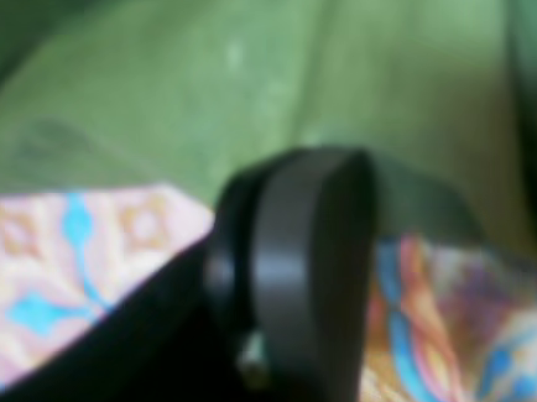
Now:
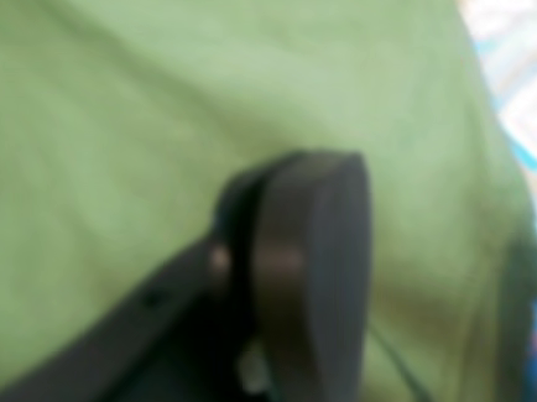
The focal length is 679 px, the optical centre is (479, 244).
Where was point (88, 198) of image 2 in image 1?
out of view
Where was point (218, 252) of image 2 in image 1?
on the gripper
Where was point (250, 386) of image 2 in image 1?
on the gripper
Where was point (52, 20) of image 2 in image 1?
out of view
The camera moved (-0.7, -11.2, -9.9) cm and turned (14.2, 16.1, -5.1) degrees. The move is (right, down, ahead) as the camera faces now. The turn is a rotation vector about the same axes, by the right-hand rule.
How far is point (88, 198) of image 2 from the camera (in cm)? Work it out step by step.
In image 1: out of view, so can't triangulate
Depth ≈ 23.2 cm
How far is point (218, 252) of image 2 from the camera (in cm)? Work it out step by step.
In image 1: it moves with the camera, so can't triangulate
Depth ≈ 8.6 cm
